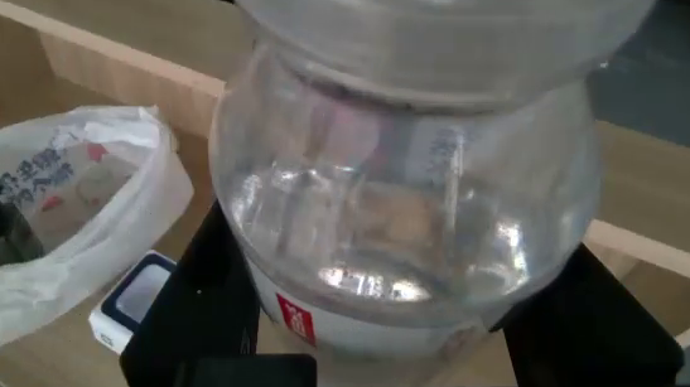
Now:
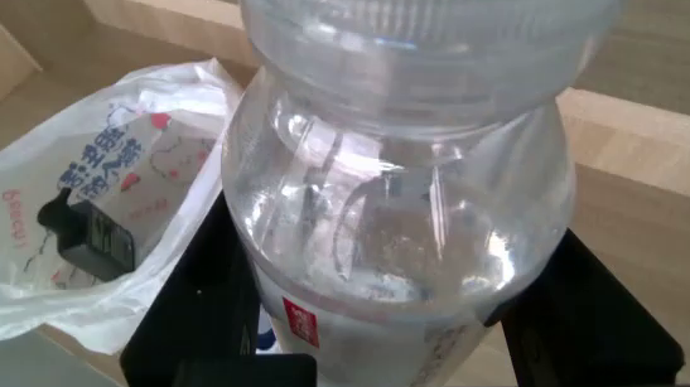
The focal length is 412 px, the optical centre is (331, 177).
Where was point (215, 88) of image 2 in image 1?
[152, 125]
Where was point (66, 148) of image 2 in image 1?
[4, 158]
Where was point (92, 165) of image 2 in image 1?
[24, 178]
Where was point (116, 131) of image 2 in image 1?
[54, 154]
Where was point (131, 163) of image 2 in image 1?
[61, 183]
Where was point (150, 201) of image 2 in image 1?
[70, 220]
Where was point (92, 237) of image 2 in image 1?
[11, 233]
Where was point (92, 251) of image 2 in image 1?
[8, 246]
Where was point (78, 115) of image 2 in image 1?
[26, 132]
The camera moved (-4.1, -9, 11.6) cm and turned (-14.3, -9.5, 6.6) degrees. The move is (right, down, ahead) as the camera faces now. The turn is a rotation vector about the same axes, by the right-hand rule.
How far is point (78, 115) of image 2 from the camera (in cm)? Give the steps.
In image 1: (26, 132)
Lens distortion: small
Without the rotation = (26, 132) rotated by (14.3, 9.5, -6.6) degrees = (101, 64)
Disparity in y = 64 - 115 = -51 px
Pixels from centre = 64 - 177 = -113 px
Depth = (focal length * move down - pixels from centre * move ahead) / disparity = (412 * (-9) - (-113) * 11.6) / (-51) = (-3708 - (-1310.8)) / (-51) = -2397.2 / (-51) = 47.0 cm
